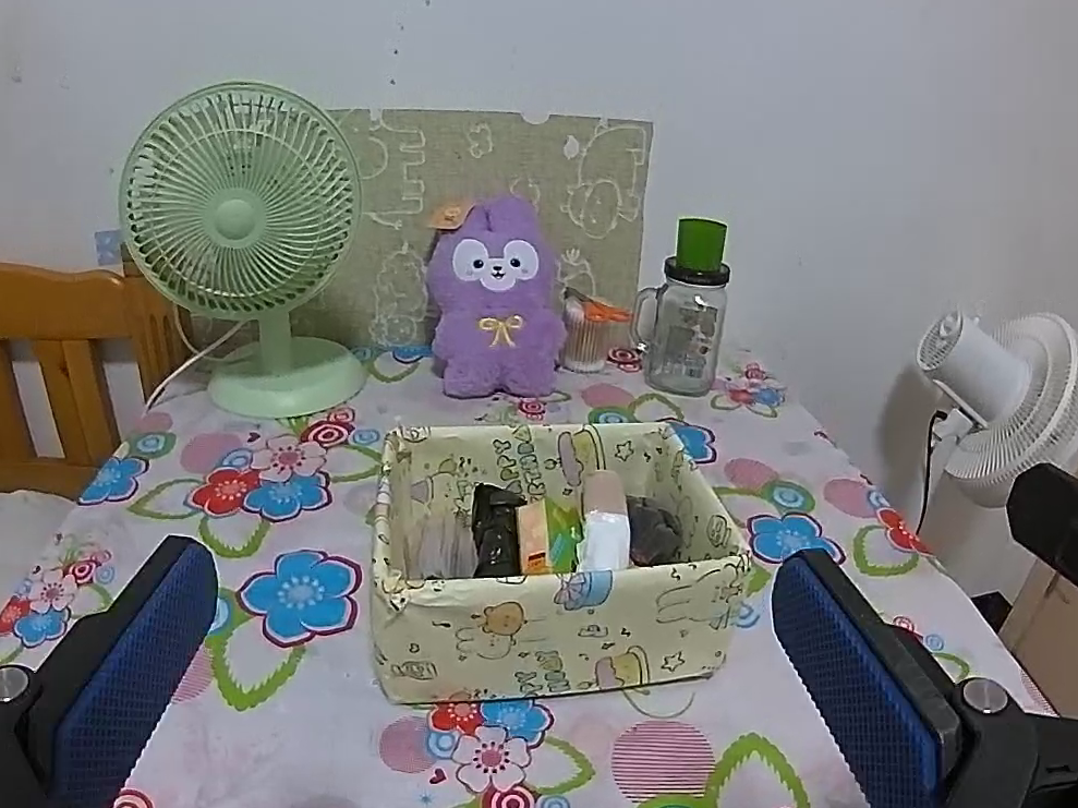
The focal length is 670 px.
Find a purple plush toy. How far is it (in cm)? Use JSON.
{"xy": [493, 270], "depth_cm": 69.7}
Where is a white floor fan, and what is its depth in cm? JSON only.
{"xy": [1026, 383], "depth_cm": 69.0}
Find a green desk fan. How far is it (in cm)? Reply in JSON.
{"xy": [239, 187], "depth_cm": 51.3}
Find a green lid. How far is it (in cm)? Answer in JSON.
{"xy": [699, 236], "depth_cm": 66.1}
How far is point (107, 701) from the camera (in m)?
0.068
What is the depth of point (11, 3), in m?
0.599
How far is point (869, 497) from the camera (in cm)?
53.0
